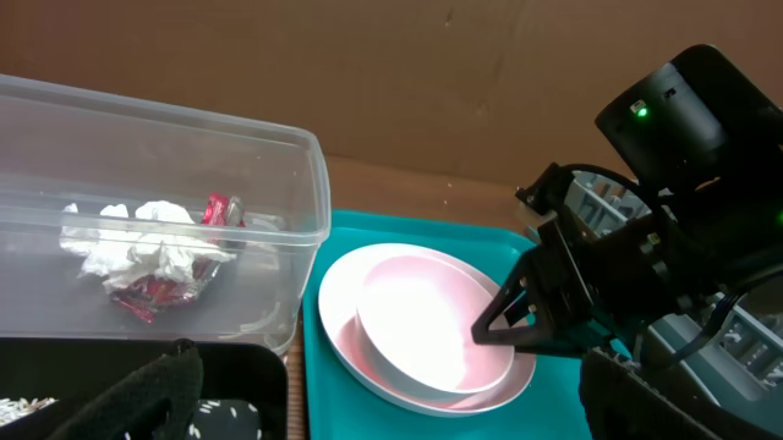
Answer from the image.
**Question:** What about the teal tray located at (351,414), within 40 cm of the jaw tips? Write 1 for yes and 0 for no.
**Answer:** 1

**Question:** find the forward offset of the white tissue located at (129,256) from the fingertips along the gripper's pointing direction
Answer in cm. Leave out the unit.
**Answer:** 11.7

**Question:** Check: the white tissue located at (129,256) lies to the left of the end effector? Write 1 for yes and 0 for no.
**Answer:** 1

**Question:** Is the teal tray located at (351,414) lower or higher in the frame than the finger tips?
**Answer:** lower

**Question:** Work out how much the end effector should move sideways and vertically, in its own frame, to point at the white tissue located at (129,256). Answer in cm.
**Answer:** left 14.5 / down 4.1

